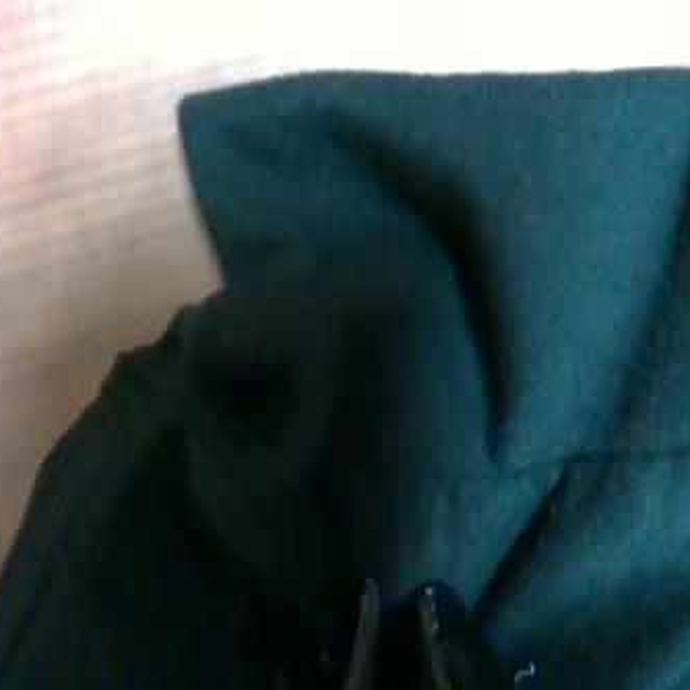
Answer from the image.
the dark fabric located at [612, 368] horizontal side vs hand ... right
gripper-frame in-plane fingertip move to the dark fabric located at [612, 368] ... right: 3.4 cm, up: 2.8 cm
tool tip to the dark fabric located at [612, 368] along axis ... 2.3 cm
